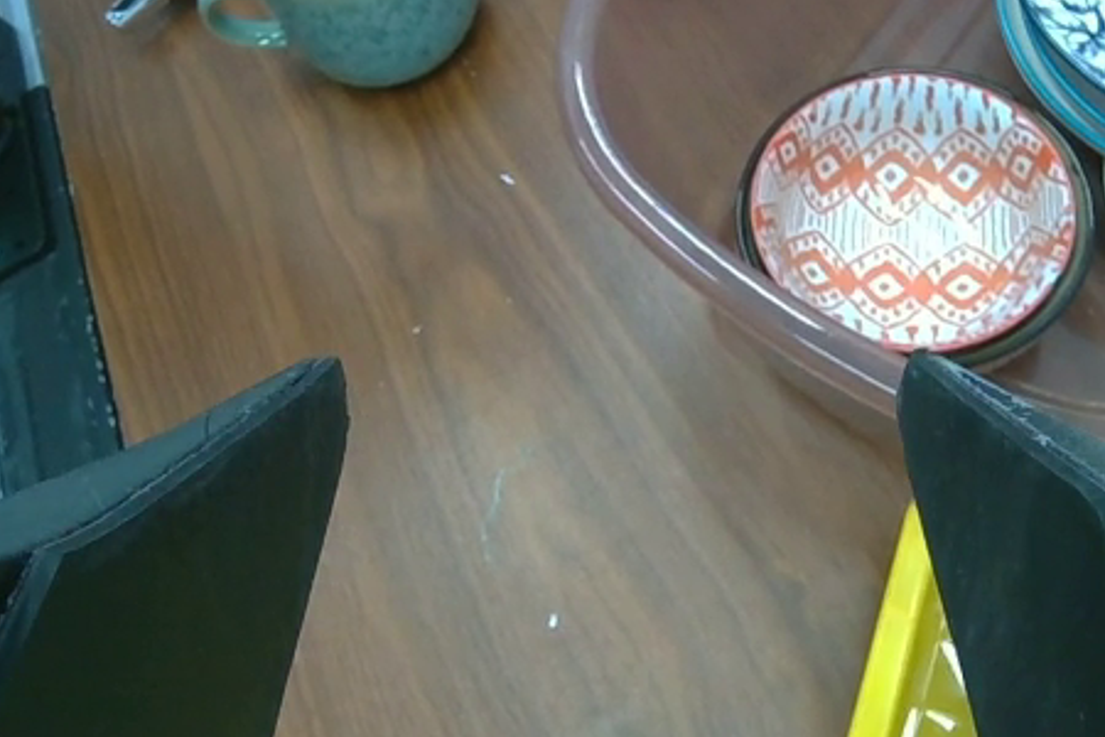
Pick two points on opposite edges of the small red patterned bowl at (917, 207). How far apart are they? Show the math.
True size: about 11.9 cm
Opposite edges: (773, 128), (1059, 281)
Size in the image = sqrt((1059 - 773)^2 + (281 - 128)^2) = 324 px
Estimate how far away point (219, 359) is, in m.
0.479
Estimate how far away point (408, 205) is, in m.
0.495
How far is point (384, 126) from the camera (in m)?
0.522
